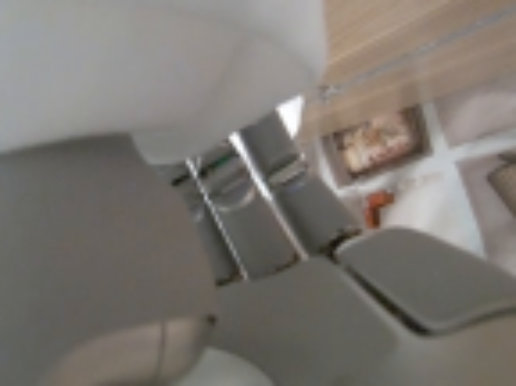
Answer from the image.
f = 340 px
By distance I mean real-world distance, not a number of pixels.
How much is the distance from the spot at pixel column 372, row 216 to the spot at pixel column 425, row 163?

Around 4.7 inches, point to point.

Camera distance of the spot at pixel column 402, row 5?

The depth is 9.3 inches.

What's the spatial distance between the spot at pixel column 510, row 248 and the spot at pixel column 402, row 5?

I'd say 17.4 inches.

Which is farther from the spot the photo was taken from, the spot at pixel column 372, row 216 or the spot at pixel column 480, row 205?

The spot at pixel column 372, row 216 is the more distant one.

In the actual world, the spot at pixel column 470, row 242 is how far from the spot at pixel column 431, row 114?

They're about 7.3 inches apart.

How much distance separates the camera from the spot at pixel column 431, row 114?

Around 23.6 inches.

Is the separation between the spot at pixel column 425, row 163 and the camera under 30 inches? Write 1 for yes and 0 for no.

1

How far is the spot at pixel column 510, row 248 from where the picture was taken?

Around 22.0 inches.

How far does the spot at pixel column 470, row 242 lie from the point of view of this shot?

23.2 inches, roughly.

